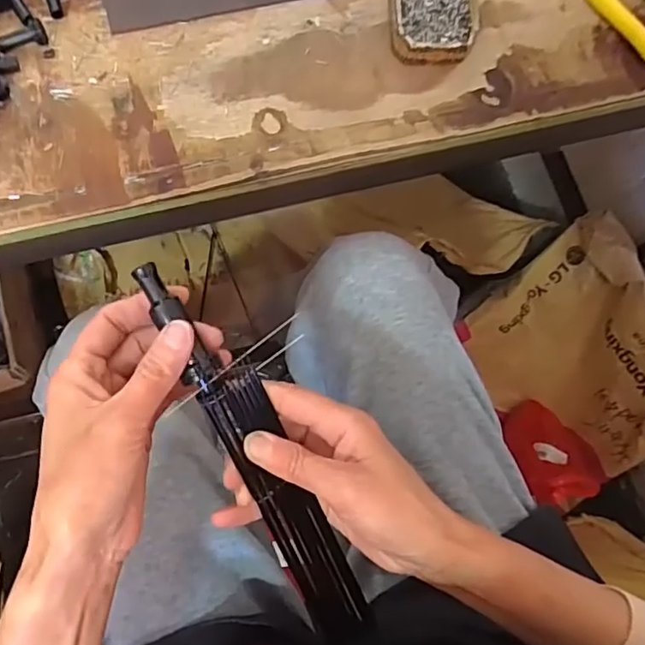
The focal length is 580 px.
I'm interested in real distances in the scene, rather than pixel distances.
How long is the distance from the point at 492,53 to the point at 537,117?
0.062m

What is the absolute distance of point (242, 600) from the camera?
443 millimetres

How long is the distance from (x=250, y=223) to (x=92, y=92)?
0.785 meters

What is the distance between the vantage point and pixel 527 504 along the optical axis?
48.2 cm

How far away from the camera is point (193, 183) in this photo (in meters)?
0.415

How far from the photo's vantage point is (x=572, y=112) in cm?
45.6

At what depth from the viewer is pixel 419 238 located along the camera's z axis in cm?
81.4

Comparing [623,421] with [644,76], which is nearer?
[644,76]

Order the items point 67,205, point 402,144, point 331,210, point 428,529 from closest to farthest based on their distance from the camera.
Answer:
point 428,529 → point 67,205 → point 402,144 → point 331,210

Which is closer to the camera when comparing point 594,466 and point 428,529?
point 428,529

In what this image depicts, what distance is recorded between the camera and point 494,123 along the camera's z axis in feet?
1.481

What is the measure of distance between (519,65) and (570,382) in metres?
0.673

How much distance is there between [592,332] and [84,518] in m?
0.895

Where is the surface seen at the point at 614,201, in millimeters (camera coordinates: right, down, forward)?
(444, -183, 970)

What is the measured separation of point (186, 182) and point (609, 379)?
78.4 cm

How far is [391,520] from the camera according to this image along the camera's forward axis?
30.2cm

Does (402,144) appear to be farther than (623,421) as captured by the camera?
No

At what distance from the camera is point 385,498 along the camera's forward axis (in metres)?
0.304

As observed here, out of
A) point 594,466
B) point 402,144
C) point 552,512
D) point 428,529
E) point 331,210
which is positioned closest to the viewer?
point 428,529

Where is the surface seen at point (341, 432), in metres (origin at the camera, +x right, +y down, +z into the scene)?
(0.010, 0.062, 0.326)

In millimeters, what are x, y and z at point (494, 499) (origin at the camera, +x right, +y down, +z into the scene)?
(131, 138, 460)

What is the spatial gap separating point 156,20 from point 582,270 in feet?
2.421

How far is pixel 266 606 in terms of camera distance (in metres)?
0.453
